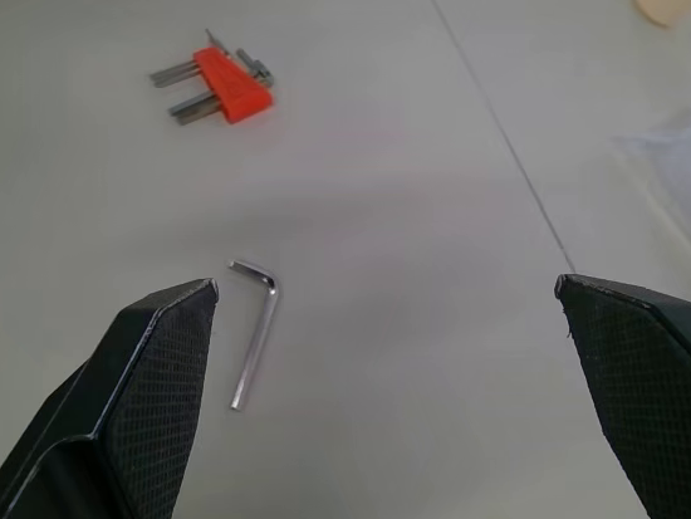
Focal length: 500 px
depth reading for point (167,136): 25.9 cm.
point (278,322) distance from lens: 23.8 cm.
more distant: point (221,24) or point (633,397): Point (221,24).
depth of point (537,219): 34.4 cm.
